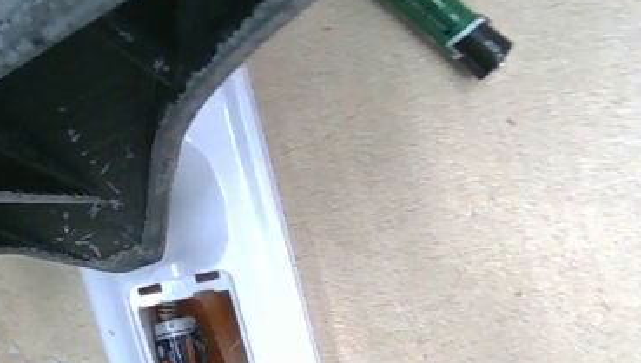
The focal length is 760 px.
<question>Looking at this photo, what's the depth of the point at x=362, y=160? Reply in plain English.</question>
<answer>About 18.1 centimeters from the camera.</answer>
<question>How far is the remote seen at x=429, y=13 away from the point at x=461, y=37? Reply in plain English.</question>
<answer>Straight line: 0.8 centimeters.</answer>
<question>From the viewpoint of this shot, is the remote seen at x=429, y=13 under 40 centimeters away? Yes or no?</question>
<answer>yes</answer>
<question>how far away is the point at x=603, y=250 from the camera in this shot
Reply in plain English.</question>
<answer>I'd say 18.3 centimeters.</answer>
